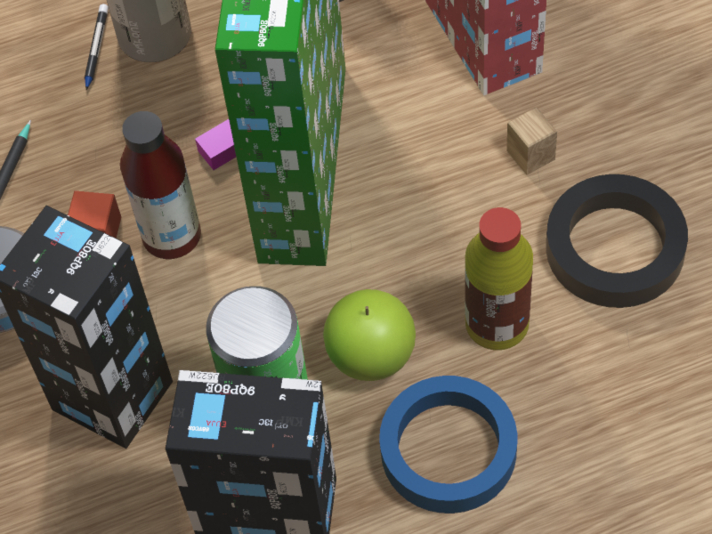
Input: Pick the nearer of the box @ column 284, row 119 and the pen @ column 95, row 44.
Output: box
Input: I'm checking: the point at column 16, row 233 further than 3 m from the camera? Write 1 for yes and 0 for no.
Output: 0
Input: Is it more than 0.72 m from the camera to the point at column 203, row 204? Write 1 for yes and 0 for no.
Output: 1
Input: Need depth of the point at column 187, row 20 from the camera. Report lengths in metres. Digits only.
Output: 1.51
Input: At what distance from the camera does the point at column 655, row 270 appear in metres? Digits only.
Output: 1.36
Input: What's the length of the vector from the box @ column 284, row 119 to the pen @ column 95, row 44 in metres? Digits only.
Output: 0.35
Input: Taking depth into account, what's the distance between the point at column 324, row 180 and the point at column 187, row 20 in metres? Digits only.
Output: 0.24
